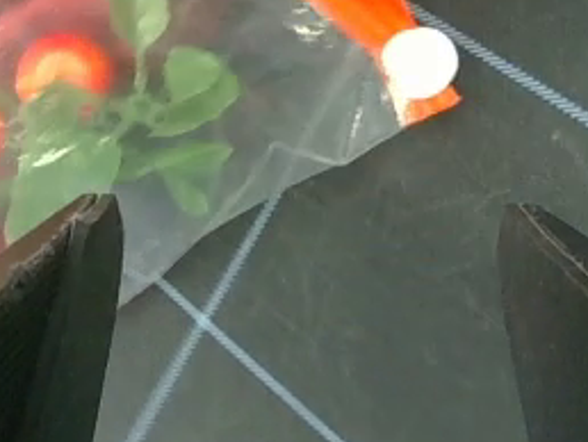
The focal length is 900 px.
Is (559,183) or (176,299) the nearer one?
(559,183)

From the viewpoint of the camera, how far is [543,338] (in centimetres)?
12.3

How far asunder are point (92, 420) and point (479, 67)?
13.6 centimetres

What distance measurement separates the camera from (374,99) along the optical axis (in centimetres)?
23.8

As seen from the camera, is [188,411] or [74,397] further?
[188,411]

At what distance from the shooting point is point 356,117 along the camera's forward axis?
241 millimetres

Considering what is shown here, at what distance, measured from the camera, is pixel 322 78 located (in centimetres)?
24.2

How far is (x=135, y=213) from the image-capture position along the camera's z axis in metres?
0.254

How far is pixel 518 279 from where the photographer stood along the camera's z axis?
5.33 inches

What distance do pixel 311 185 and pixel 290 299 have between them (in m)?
0.032

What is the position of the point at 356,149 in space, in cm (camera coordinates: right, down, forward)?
(1.7, -2.0, 24.2)

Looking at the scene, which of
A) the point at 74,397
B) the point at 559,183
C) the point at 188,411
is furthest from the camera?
the point at 188,411

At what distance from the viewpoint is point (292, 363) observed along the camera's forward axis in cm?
25.4

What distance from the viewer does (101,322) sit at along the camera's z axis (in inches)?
5.60

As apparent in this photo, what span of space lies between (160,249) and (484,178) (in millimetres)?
97

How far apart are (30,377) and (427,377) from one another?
0.146 metres

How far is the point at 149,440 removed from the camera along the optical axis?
0.910 feet

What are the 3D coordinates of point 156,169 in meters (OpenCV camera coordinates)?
(-0.038, -0.014, 0.247)

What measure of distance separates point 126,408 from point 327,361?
70 mm

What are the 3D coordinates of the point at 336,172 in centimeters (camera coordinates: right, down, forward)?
(1.2, -1.4, 24.5)

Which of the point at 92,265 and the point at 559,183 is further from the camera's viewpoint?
the point at 559,183

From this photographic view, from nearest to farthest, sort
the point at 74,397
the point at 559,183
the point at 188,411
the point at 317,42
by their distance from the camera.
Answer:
1. the point at 74,397
2. the point at 559,183
3. the point at 317,42
4. the point at 188,411

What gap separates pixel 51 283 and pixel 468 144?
13.8 cm
